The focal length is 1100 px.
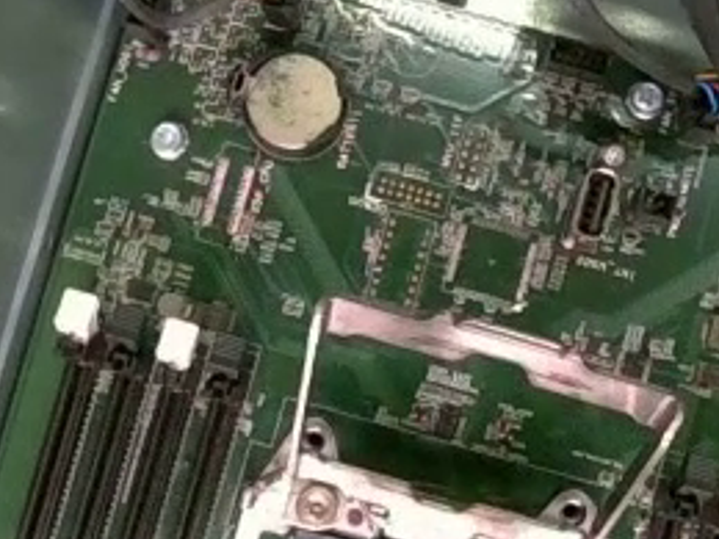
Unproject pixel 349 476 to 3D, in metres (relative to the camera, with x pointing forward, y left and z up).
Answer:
(0.211, 0.002, -0.040)

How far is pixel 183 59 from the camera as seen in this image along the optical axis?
237 mm

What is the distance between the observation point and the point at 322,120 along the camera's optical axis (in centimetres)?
22.7

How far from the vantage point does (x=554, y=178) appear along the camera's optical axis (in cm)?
23.1

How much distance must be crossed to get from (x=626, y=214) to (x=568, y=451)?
0.051m

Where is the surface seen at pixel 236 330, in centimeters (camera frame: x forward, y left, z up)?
(23.0, 2.5, -1.3)

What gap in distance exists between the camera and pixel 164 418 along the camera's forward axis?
0.737 ft

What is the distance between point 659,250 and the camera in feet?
0.748

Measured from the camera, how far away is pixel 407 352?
0.742 ft

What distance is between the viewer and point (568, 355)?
0.718 ft

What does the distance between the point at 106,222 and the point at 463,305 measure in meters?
0.077

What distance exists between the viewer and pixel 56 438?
0.226 metres

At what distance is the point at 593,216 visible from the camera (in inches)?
8.51

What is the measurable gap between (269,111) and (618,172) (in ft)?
0.237

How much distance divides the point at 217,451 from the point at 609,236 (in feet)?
0.304

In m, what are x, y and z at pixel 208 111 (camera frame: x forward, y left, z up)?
(0.236, 0.032, 0.033)

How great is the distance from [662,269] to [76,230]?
12.4 centimetres

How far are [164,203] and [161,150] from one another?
11mm
